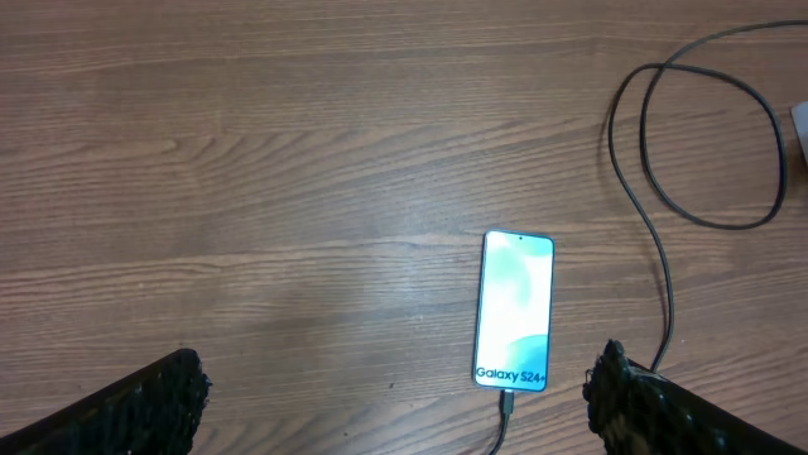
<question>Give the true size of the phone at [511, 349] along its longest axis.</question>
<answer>~15.7 centimetres</answer>
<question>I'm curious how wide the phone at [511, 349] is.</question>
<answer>~7.4 centimetres</answer>
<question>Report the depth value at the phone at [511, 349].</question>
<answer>~41.3 centimetres</answer>
